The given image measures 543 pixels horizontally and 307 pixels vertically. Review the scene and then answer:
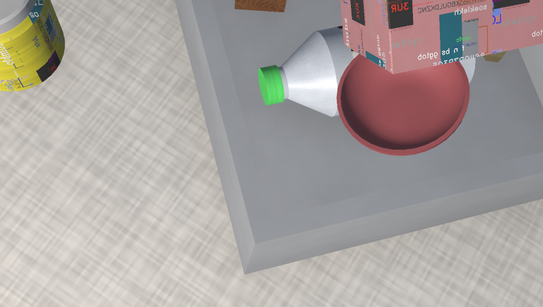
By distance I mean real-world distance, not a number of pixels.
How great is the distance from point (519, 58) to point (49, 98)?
40.6cm

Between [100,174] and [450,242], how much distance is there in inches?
11.21

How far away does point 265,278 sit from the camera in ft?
1.757

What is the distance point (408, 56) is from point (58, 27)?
0.934ft

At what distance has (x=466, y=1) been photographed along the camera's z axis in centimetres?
42.6

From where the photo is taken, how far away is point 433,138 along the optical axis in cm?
49.2

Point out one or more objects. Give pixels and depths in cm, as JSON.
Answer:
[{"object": "bowl", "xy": [402, 105], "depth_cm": 51.4}]

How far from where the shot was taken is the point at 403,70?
43.2cm

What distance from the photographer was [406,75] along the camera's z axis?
52.3 centimetres

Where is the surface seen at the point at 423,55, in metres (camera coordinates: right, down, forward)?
(0.095, -0.061, 0.432)

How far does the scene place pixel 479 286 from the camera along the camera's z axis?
54.9 cm

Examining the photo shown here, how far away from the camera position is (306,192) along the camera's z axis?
0.558 meters

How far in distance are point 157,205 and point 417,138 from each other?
20.6 centimetres

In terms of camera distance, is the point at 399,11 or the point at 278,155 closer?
the point at 399,11

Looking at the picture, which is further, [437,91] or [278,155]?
[278,155]

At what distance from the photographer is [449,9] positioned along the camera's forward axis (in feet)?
1.395

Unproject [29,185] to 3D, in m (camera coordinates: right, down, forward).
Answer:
(-0.189, 0.025, 0.542)

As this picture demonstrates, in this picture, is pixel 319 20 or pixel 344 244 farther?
pixel 319 20
